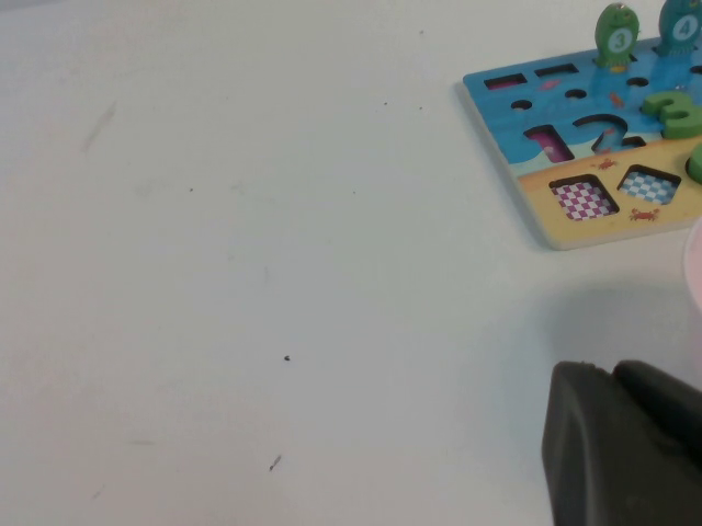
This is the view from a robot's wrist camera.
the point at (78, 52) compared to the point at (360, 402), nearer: the point at (360, 402)
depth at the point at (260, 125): 46 cm
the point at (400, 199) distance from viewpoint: 39 cm
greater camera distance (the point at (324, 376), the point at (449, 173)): the point at (449, 173)
